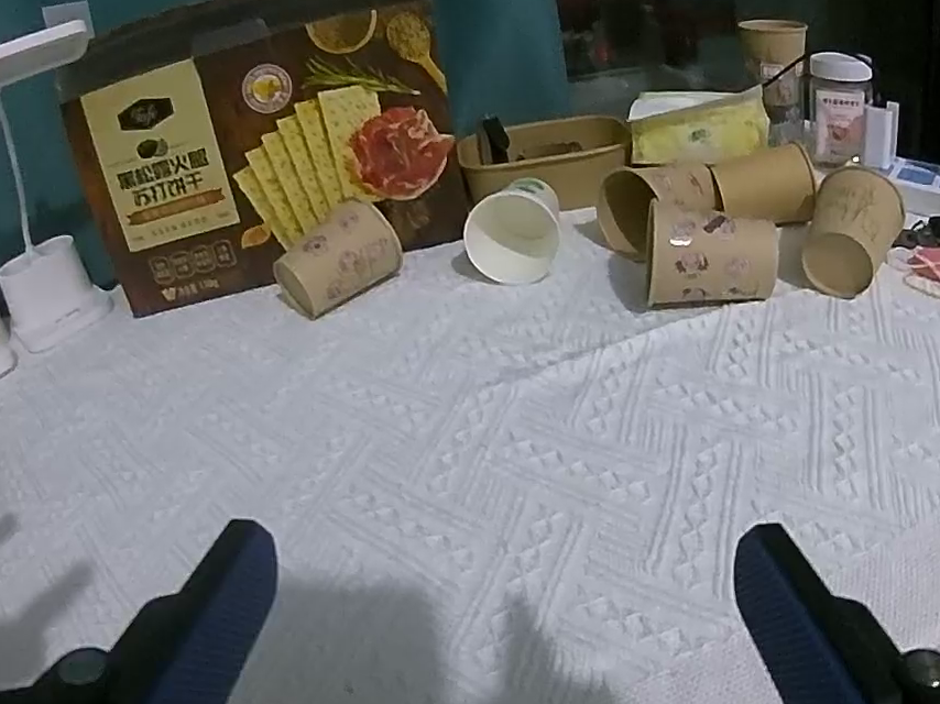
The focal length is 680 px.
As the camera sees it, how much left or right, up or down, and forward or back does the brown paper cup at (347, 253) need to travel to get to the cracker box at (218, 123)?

left 4.6 in, up 4.5 in, back 0.1 in

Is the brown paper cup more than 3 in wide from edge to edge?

no

